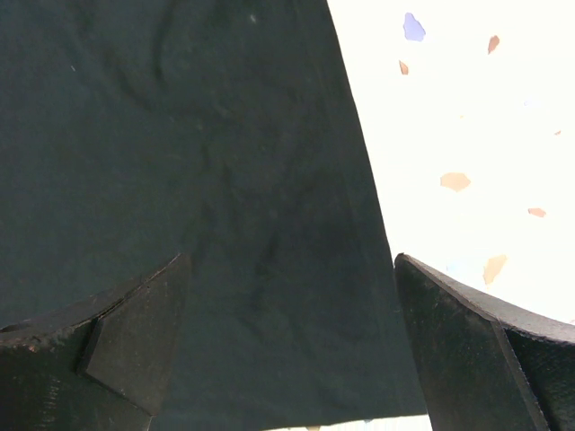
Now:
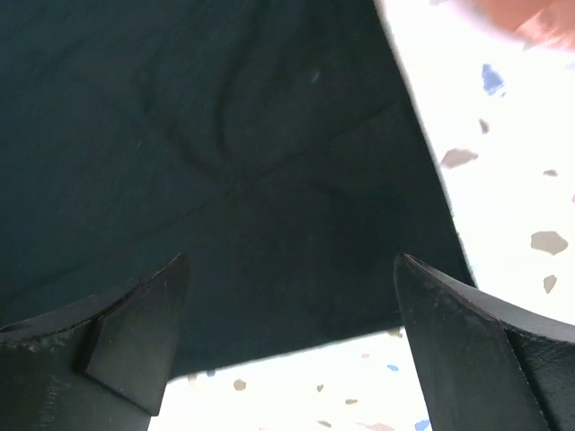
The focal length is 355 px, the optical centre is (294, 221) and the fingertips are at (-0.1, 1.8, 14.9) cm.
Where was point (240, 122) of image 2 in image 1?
[178, 55]
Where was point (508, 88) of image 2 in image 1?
[428, 37]
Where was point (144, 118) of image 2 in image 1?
[78, 43]
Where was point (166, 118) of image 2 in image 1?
[102, 45]
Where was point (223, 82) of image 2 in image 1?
[163, 12]
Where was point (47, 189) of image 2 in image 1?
out of view
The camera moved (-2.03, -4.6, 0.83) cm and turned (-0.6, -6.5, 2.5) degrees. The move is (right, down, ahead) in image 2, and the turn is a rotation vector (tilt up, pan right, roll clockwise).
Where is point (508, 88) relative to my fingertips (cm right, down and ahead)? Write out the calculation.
Same point in image 1: (428, 37)
Lens distortion: small
Corrected for the turn = (428, 37) rotated by (0.6, 6.5, -2.5) degrees = (468, 16)
Disparity in y = 16 − 88 = -72 px
Pixels from centre = 16 − 221 = -205 px
Depth = (focal length × move down − pixels from centre × move ahead) / disparity = (355 × (-4.6) − (-205) × 0.83) / (-72) = (-1633 − (-170.15)) / (-72) = -1462.85 / (-72) = 20.3 cm
Right of the camera ≈ 12.4 cm
Down from the camera ≈ -7.7 cm
Offset = (right, down, depth) − fingertips = (12.4, -7.7, 20.3) − (-0.1, 1.8, 14.9) = (12.5, -9.5, 5.4) cm
If I closed now, would that point be between the fingertips? no
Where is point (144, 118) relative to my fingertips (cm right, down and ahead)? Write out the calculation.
Same point in image 1: (78, 43)
Lens distortion: small
Corrected for the turn = (78, 43) rotated by (0.6, 6.5, -2.5) degrees = (122, 57)
Disparity in y = 57 − 118 = -61 px
Pixels from centre = 57 − 221 = -164 px
Depth = (focal length × move down − pixels from centre × move ahead) / disparity = (355 × (-4.6) − (-164) × 0.83) / (-61) = (-1633 − (-136.12)) / (-61) = -1496.88 / (-61) = 24.5 cm
Right of the camera ≈ -10.5 cm
Down from the camera ≈ -7.1 cm
Offset = (right, down, depth) − fingertips = (-10.5, -7.1, 24.5) − (-0.1, 1.8, 14.9) = (-10.4, -8.9, 9.6) cm
If I closed now, would that point be between the fingertips? no
